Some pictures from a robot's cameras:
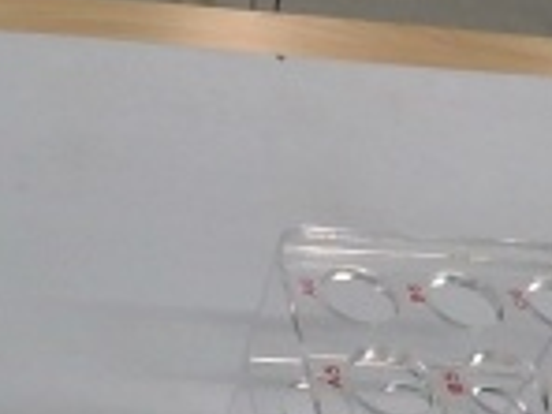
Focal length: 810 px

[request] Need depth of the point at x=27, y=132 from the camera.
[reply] Around 32.7 centimeters.
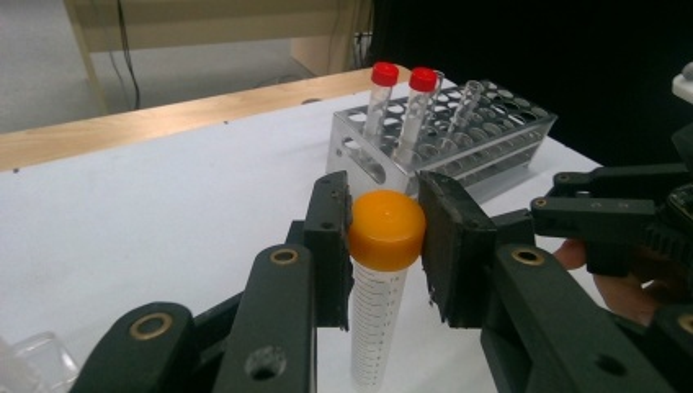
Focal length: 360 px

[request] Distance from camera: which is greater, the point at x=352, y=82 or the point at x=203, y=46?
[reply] The point at x=203, y=46 is the more distant one.
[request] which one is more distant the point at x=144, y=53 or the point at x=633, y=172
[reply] The point at x=144, y=53 is further away.
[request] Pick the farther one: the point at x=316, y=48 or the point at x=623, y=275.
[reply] Farther: the point at x=316, y=48
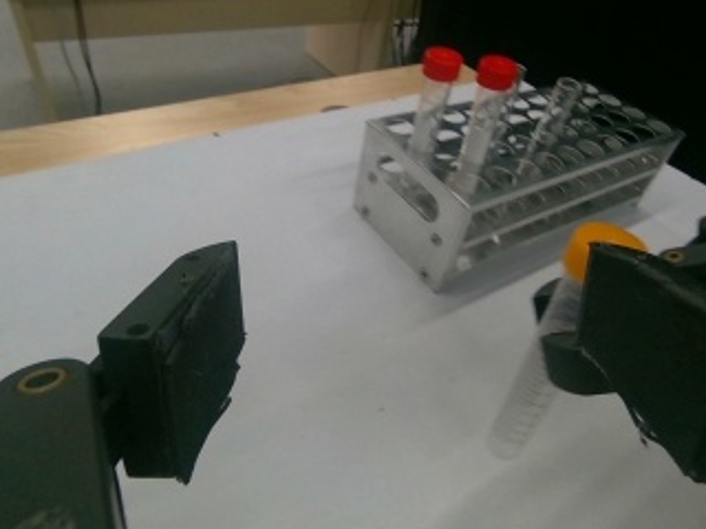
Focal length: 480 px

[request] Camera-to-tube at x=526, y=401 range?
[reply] Depth: 18.7 centimeters.
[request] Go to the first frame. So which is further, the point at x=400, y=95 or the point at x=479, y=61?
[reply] The farther one is the point at x=479, y=61.
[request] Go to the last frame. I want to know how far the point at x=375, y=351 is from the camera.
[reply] Its depth is about 27.7 centimeters.
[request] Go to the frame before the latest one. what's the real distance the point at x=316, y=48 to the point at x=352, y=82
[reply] About 146.5 centimeters.
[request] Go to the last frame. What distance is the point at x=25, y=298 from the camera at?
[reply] Close to 27.1 centimeters.
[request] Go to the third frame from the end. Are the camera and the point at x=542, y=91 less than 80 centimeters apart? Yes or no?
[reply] Yes.
